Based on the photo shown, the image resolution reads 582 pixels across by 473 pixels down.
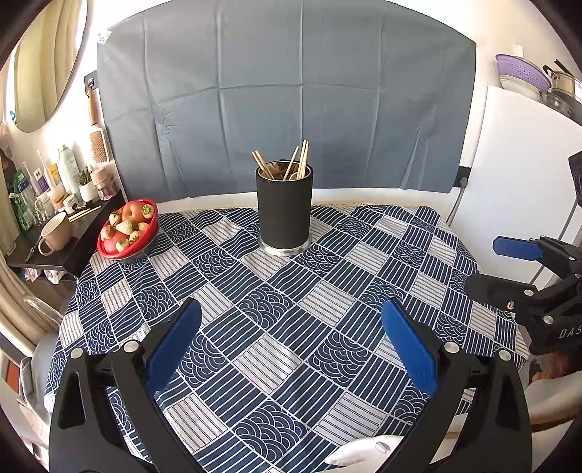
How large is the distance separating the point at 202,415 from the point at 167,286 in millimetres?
255

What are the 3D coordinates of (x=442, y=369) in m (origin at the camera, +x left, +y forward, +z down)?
(-0.057, 0.058, 0.050)

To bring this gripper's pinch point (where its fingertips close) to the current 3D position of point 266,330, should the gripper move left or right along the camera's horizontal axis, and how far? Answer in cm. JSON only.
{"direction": "left", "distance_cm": 3.7}

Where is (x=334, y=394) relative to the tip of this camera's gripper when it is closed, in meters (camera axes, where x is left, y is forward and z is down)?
(-0.061, 0.115, 0.182)

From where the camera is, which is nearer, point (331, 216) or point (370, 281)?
point (370, 281)

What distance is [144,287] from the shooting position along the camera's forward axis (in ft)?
1.209

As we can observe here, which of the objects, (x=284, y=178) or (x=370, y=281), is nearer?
(x=370, y=281)

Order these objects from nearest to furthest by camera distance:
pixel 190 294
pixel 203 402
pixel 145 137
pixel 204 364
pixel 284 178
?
pixel 203 402 → pixel 204 364 → pixel 190 294 → pixel 284 178 → pixel 145 137

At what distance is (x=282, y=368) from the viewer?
27.7cm

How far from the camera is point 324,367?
0.279 metres

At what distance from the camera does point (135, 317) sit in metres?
0.319

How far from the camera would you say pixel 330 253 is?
46.4 centimetres

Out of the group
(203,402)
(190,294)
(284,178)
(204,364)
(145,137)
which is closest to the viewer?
(203,402)

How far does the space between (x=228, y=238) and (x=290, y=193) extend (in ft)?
0.661

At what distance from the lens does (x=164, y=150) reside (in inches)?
20.78

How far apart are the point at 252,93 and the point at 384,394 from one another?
2.164 feet

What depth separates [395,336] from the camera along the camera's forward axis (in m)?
0.091

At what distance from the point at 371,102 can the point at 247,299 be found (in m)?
0.567

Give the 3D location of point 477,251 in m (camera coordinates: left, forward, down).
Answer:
(-0.713, 0.634, 0.058)

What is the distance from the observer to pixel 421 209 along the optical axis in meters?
0.601

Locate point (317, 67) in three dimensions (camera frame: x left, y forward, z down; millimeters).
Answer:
(-65, 437, -416)

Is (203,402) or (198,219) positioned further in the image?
(198,219)

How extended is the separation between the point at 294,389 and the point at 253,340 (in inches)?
3.95

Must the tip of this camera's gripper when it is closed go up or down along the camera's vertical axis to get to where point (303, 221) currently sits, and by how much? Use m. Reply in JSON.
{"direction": "up", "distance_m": 0.064}

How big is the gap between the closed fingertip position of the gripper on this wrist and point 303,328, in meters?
0.230

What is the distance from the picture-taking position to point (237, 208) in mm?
588

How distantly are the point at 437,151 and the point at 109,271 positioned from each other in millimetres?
1005
